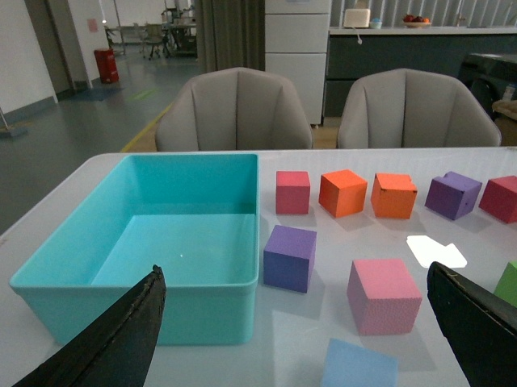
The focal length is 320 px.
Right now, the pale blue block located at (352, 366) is 22 centimeters from the gripper tips.
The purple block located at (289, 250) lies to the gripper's right.
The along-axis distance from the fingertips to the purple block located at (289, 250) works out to 24 centimeters.
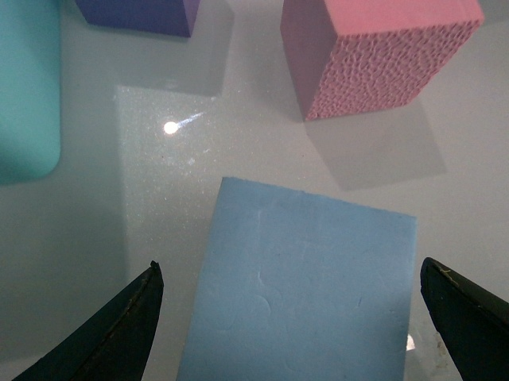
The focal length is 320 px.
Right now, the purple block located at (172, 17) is 14 centimeters from the gripper tips.
